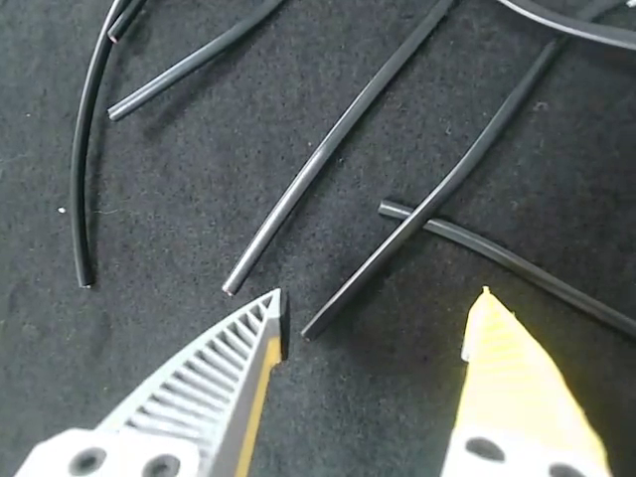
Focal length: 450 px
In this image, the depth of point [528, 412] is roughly 8.2 centimetres.
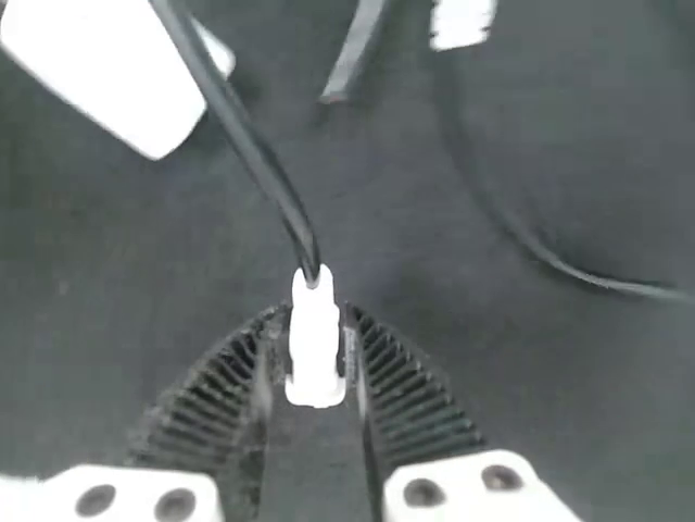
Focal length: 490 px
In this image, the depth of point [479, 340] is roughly 18.8 centimetres.
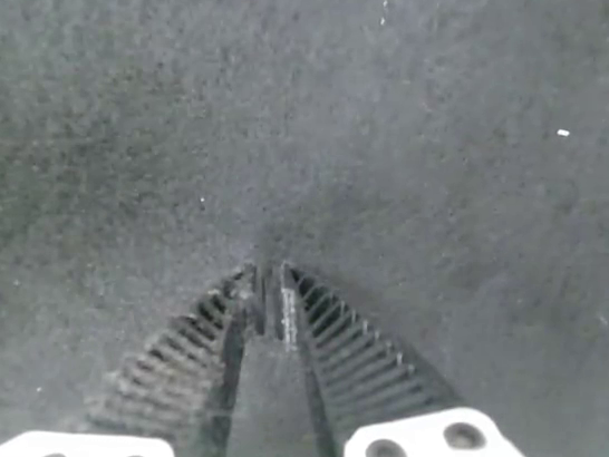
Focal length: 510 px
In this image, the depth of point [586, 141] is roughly 12.1 centimetres.
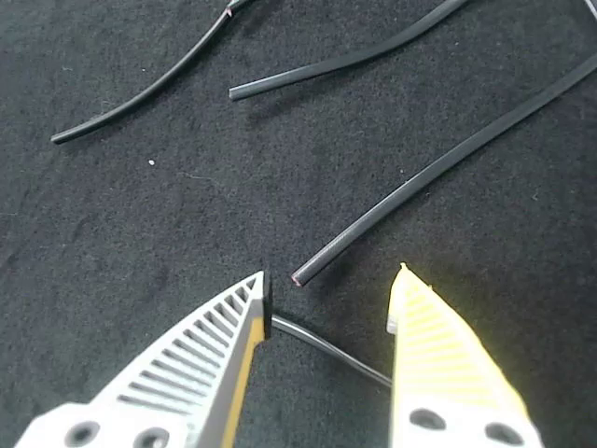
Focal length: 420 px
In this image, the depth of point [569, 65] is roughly 13.9 centimetres.
